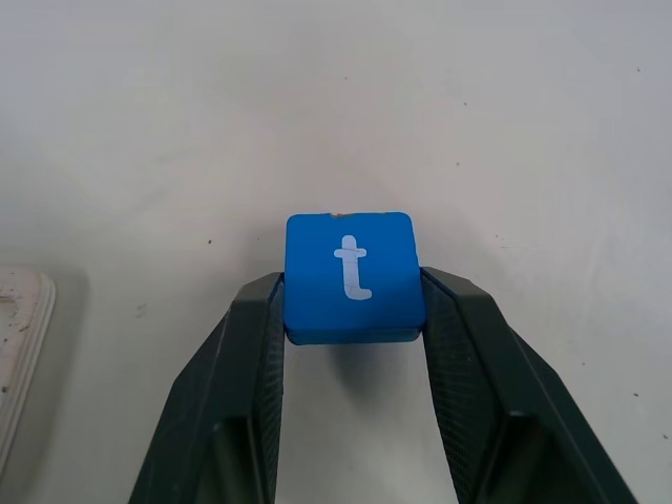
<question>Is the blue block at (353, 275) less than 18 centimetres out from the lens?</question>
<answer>yes</answer>
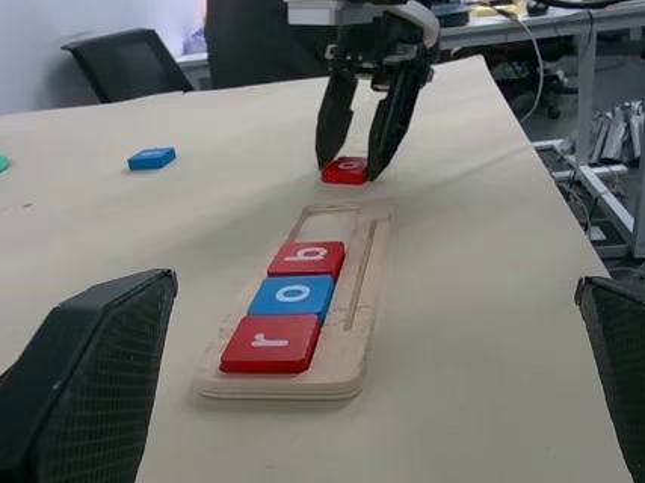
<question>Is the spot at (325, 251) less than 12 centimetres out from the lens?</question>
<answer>no</answer>
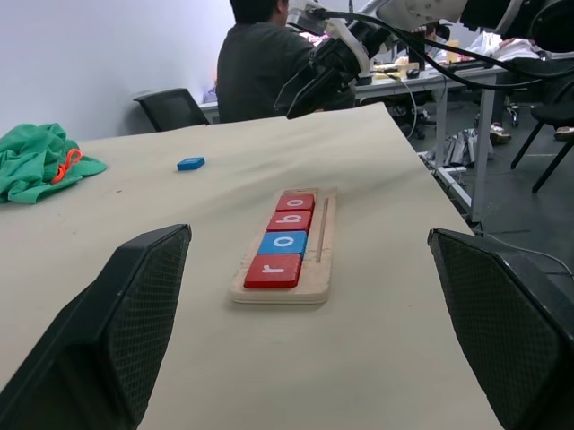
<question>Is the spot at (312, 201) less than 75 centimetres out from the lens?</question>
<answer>yes</answer>
